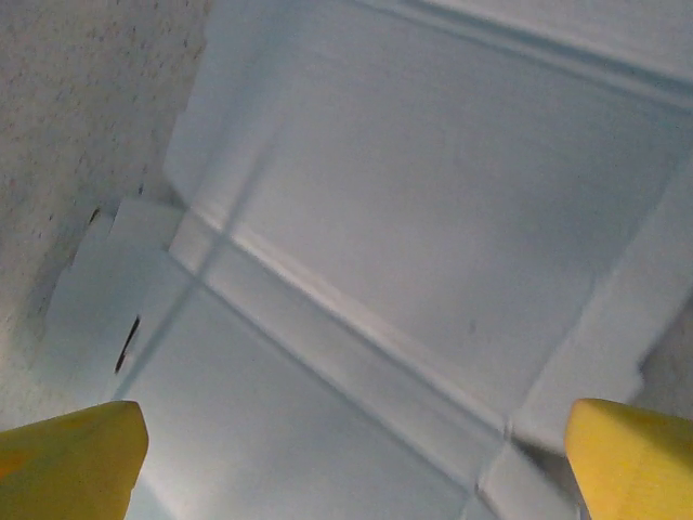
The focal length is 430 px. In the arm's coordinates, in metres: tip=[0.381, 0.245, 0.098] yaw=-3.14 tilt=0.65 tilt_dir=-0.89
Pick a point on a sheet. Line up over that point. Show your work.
Sheet: pixel (433, 195)
Going straight down, the gripper lands at: (446, 355)
Offset right in the image ≈ -0.004 m
Offset up in the image ≈ 0.065 m
Image right, in the arm's axes = (cos(yaw), sin(yaw)) = (cos(-3.14), sin(-3.14)) = (-1.000, -0.002)
Image up, in the arm's axes = (-sin(yaw), cos(yaw)) = (0.002, -1.000)
Move = offset right × image right + offset up × image up = -0.004 × (-1.000, -0.002) + 0.065 × (0.002, -1.000) = (0.004, -0.065) m
Target = tip + move = (0.381, 0.245) + (0.004, -0.065) = (0.385, 0.180) m
Length of the move = √(0.004² + (-0.065)²) = 0.065 m
Already lined up (within 0.02 m)? 0.065 ≥ 0.02, so no
